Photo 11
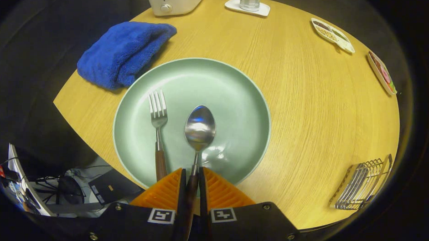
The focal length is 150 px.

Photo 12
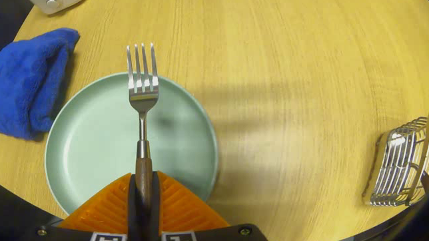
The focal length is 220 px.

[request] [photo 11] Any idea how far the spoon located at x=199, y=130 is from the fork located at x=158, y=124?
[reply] 2.2 inches
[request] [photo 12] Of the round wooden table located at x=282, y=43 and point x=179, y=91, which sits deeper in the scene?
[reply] the round wooden table located at x=282, y=43
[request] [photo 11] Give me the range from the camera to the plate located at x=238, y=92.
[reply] 8.1 inches
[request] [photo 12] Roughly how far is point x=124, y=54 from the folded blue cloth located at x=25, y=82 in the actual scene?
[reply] 5.9 inches
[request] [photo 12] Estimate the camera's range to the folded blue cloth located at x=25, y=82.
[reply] 7.9 inches
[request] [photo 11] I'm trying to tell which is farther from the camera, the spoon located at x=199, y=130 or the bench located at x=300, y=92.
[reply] the bench
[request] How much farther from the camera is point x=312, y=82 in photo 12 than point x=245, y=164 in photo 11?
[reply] 3.1 inches
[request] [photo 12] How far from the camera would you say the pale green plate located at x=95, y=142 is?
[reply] 9.0 inches
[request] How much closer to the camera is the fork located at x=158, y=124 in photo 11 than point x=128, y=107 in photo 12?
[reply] 2.1 inches
